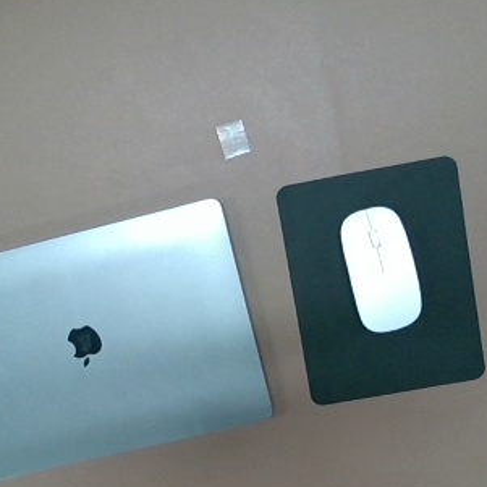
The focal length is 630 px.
Operator: To slide the white mouse near (376,246) toward the silver laptop near (96,343), which way should I push it, left or right, from the camera's view?
Robot: left
Operator: To turn away from the silver laptop near (96,343), should the wrist camera pan left or right?
Robot: right
Operator: Moving your eyes upward from the bottom of the picture, which do you hit first: the white mouse near (376,246) or the silver laptop near (96,343)?
Robot: the silver laptop
Operator: Suppose a life-size photo of the white mouse near (376,246) is scaled to the real-world size of the silver laptop near (96,343). Does it get enlarged?
Robot: yes
Operator: If held right in front of the wrist camera, which would block less of the view, the silver laptop near (96,343) or the white mouse near (376,246)?
Robot: the white mouse
